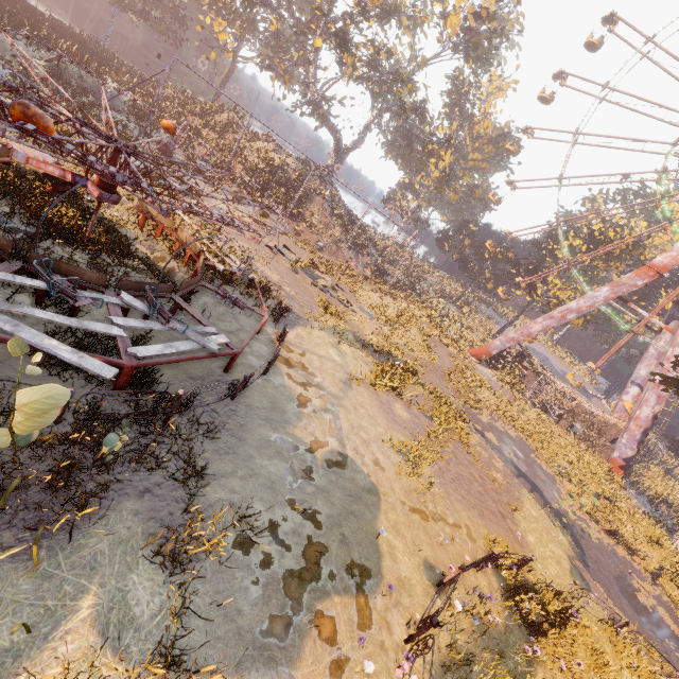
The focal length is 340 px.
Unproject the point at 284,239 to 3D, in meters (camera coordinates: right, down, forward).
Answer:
(-4.51, -8.27, 28.00)

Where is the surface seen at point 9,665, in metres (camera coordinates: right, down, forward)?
(-3.89, 3.84, 4.00)

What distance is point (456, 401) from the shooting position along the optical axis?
829 inches

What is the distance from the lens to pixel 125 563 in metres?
5.31

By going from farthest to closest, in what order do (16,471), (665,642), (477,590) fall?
(665,642) → (477,590) → (16,471)

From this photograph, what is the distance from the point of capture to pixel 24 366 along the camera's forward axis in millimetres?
6875

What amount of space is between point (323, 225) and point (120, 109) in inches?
788

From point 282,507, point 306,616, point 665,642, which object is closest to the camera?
point 306,616

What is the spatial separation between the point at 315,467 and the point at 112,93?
35114 millimetres

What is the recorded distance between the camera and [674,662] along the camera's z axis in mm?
13312

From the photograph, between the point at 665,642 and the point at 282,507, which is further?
the point at 665,642

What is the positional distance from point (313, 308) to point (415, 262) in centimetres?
5332

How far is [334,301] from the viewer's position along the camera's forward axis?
2272cm

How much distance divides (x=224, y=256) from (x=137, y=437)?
991 centimetres

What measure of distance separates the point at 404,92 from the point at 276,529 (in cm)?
4773

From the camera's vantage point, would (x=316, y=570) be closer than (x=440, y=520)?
Yes

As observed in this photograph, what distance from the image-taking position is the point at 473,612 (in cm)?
835

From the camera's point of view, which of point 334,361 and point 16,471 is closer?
point 16,471

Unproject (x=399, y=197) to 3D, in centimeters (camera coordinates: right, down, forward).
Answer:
(1185, -2800, 6712)

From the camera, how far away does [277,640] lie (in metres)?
5.70

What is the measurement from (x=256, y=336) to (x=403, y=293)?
3070 centimetres

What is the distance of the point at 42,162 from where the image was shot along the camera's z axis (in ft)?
36.2

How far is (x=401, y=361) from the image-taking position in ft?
67.0
